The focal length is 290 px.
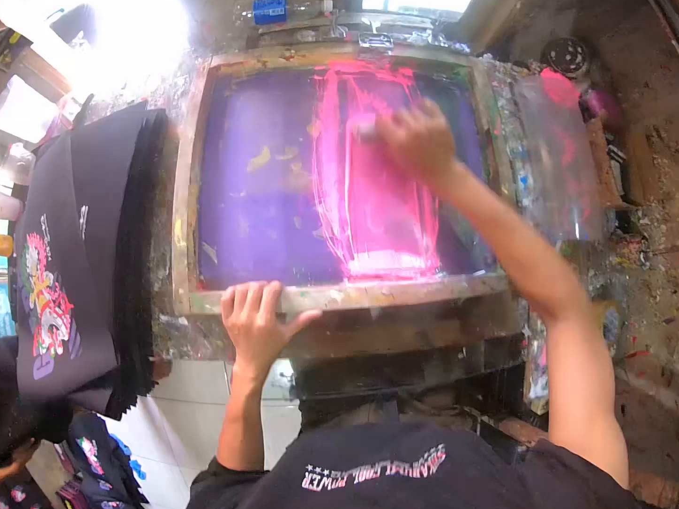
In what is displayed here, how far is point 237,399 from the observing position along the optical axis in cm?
36.4

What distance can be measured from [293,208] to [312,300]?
0.146 m

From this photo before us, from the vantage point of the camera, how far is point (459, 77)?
0.452 meters

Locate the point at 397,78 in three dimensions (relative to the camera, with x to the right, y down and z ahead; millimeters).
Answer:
(105, -329, 458)

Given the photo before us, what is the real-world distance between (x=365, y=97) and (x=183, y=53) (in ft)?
1.392

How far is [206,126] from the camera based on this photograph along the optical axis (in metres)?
0.432

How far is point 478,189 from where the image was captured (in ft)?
1.122

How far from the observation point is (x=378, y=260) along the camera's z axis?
1.438 feet

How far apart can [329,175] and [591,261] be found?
0.595 meters

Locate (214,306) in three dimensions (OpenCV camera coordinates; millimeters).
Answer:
(-180, 74, 382)

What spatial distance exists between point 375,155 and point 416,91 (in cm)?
17.0

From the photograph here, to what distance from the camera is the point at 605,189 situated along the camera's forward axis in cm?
44.0

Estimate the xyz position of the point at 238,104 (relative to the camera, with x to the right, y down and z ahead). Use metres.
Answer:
(-0.181, -0.268, 0.443)

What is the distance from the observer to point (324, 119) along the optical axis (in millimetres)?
448

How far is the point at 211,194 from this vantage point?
430 millimetres

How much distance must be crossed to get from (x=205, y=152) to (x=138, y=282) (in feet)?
0.810

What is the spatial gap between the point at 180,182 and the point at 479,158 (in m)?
0.515

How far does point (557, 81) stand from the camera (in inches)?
17.88
